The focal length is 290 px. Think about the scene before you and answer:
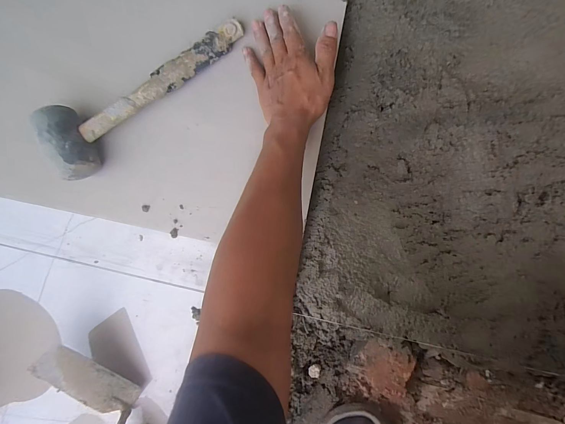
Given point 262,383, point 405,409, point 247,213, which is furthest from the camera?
point 405,409

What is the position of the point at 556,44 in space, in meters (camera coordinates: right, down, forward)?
(0.316, -0.193, 0.336)

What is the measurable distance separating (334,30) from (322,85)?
0.199 feet

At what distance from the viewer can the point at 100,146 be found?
0.403 metres

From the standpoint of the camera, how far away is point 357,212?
0.376 meters

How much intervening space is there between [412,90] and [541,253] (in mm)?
248

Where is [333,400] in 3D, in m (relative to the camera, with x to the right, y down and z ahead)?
(0.077, 0.284, 0.439)

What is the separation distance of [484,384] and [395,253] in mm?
233

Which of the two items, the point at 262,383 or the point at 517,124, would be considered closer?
the point at 262,383

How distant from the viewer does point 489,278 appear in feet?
1.171

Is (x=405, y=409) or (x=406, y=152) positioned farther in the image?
(x=405, y=409)

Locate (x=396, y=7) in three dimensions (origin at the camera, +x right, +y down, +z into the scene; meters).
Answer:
(0.142, -0.255, 0.362)

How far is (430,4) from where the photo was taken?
356 mm

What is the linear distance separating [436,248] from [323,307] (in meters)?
0.162

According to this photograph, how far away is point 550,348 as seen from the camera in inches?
13.91

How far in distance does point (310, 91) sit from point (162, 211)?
0.256 metres

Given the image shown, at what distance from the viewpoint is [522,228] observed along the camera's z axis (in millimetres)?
347

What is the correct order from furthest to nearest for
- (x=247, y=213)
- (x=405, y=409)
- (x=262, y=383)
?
(x=405, y=409)
(x=247, y=213)
(x=262, y=383)

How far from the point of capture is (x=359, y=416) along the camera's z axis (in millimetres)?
413

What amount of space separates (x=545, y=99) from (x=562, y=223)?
148 mm

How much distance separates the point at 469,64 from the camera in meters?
0.352

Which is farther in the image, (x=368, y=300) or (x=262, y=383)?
(x=368, y=300)

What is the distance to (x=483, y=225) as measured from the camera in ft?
1.162
